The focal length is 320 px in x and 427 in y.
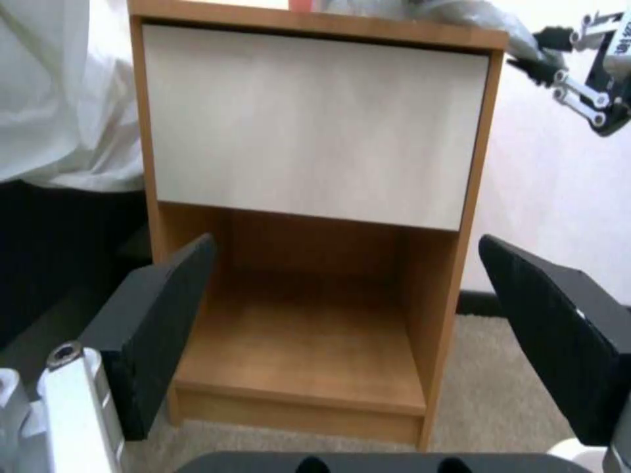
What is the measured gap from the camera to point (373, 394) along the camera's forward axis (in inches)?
18.39

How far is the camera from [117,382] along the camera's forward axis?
0.241 ft

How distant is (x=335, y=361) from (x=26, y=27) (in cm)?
45.4

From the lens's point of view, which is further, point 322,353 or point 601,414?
point 322,353

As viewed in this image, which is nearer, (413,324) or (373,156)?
(373,156)

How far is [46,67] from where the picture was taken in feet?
0.72

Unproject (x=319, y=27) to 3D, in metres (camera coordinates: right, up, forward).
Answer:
(0.003, 0.148, 0.304)

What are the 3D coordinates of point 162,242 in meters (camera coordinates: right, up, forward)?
(-0.192, -0.006, 0.399)

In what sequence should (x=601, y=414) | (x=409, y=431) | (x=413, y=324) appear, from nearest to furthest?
1. (x=601, y=414)
2. (x=409, y=431)
3. (x=413, y=324)

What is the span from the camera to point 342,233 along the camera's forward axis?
70.1 cm

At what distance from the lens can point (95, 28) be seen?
0.36 metres

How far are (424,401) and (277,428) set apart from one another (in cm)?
21.9

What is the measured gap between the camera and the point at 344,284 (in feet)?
2.27

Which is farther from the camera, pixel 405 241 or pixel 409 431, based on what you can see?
pixel 405 241

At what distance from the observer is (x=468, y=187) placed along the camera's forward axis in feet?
1.19

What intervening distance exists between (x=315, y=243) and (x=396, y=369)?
279 mm

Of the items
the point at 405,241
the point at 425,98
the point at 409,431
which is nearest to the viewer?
the point at 425,98

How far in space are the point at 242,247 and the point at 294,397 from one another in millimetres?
327

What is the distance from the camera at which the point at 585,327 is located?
0.07m

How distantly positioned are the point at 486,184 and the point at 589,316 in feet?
2.24

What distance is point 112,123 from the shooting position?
0.38 metres

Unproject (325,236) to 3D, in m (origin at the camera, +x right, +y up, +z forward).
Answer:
(0.019, -0.001, 0.704)

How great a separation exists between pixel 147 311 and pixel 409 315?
53.5 centimetres
